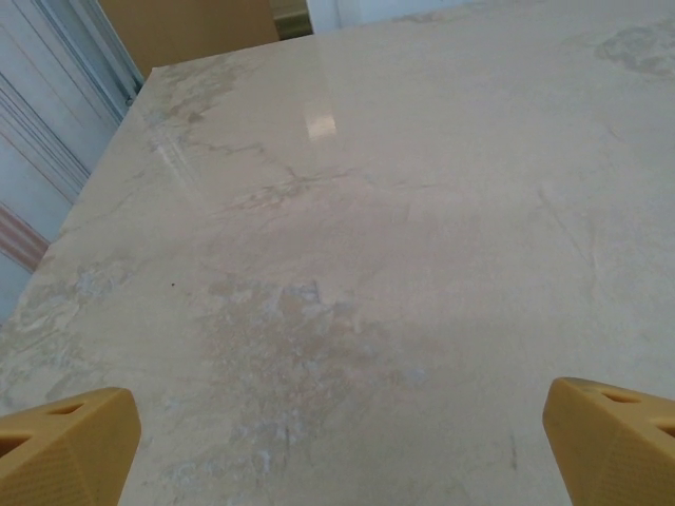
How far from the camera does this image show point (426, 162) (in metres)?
0.29

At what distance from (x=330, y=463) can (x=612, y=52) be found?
37.2 centimetres

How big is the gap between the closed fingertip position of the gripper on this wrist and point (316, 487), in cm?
11.2

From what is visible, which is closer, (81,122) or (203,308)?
(203,308)

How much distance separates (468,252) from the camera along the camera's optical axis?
240mm

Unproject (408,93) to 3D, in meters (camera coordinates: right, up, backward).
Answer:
(0.065, 0.135, -0.353)

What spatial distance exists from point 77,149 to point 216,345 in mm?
335

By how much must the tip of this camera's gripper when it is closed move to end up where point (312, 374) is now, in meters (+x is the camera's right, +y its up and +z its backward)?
(-0.011, -0.030, -0.120)

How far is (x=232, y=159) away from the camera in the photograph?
13.69 inches

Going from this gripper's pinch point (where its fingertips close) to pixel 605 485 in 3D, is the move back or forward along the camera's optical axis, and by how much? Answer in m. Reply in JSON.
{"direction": "back", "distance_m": 0.019}

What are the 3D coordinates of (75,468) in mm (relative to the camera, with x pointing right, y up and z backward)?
(-47, -40, -74)

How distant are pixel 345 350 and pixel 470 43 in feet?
1.05

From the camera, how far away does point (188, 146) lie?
377mm

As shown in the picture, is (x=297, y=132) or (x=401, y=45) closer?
(x=297, y=132)

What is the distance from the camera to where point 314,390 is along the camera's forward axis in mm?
208

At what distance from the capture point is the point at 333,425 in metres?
0.20

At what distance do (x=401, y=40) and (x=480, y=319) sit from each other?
32.2 centimetres

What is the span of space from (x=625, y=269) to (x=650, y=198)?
0.183ft

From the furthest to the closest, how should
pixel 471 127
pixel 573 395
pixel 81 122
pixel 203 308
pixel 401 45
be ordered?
pixel 81 122, pixel 401 45, pixel 471 127, pixel 203 308, pixel 573 395

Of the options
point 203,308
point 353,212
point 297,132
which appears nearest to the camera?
point 203,308

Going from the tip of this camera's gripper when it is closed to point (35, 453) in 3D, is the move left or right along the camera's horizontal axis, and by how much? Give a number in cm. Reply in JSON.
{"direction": "left", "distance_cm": 4.8}

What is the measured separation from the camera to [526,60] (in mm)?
347

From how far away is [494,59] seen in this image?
0.36 m

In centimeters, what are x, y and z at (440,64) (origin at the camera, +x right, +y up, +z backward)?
(9.7, 16.9, -37.1)

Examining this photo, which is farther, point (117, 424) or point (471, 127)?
point (471, 127)

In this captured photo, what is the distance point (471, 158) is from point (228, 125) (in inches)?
8.83

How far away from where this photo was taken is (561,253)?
226mm
